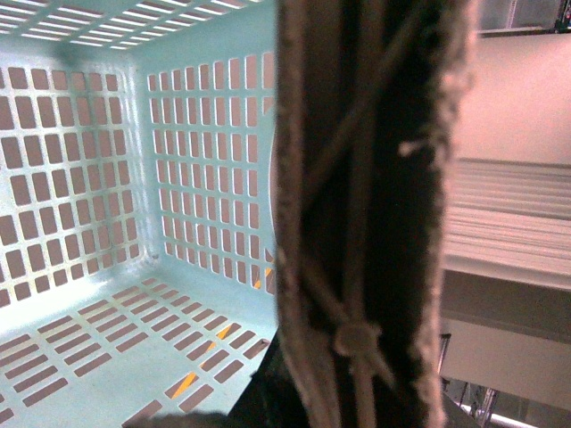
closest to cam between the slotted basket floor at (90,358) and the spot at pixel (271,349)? It's the spot at pixel (271,349).
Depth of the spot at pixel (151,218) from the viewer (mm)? It's roughly 337 mm from the lens.
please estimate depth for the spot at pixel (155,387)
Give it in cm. It's about 23.4 cm away.
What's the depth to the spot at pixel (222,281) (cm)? It's 32.0 cm away.
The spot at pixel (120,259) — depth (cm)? 32.7 cm.
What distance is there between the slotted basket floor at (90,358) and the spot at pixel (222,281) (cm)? I'd say 11.6 cm.
